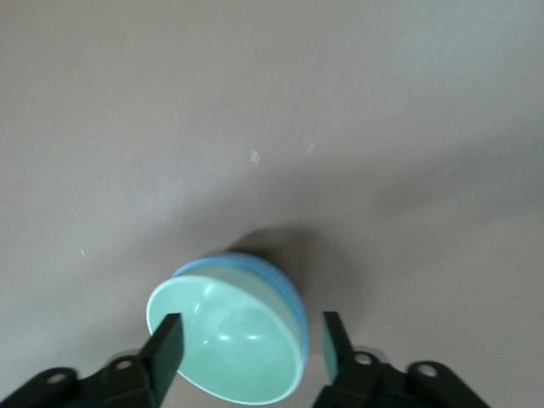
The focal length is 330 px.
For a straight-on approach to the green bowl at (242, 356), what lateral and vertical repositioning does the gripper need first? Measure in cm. 1.5 cm to the left / 8.2 cm down
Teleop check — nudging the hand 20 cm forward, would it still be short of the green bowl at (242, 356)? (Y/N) N
